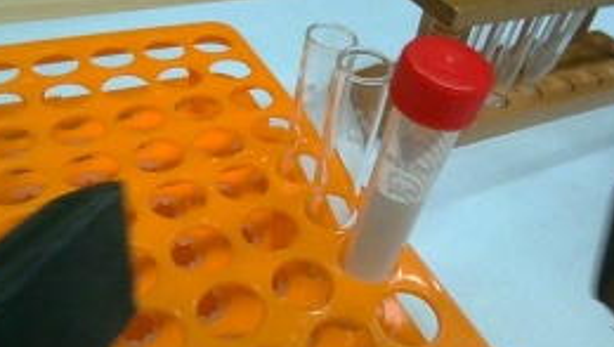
[INFO] dist point (204, 154) to the orange rack at (53, 105) (metres): 0.064
[INFO] closer one (the orange rack at (53, 105), point (452, 50)): point (452, 50)
[INFO] camera range to point (506, 152) (metres): 0.291
[INFO] distance camera to point (253, 15) (metres): 0.369
[INFO] point (291, 241) depth estimate (metres): 0.161
